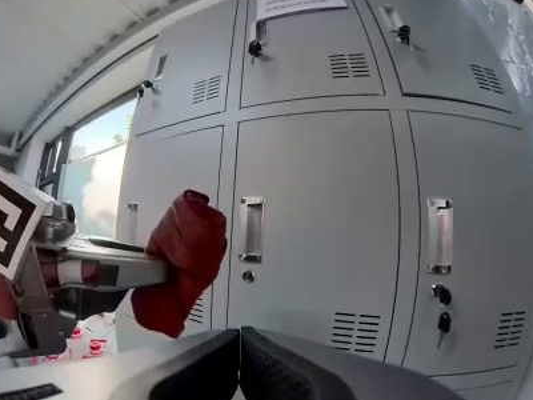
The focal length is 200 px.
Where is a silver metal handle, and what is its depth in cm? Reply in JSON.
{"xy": [253, 218], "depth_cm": 32.4}
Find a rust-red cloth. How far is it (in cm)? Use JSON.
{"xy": [188, 236], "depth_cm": 15.3}
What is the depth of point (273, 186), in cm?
31.6
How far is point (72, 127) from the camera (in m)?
2.078
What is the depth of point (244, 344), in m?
0.097
